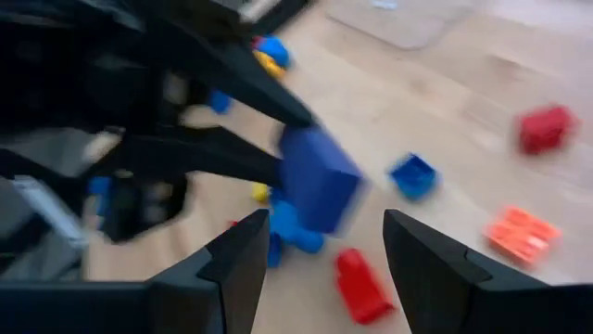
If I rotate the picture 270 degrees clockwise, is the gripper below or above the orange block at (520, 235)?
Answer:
below
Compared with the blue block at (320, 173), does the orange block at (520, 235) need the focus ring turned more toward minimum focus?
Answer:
no
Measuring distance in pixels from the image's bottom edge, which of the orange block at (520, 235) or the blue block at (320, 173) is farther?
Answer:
the blue block
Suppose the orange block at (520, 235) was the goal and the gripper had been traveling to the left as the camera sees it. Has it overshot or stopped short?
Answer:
overshot
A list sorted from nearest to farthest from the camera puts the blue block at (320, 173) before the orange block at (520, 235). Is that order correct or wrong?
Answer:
correct
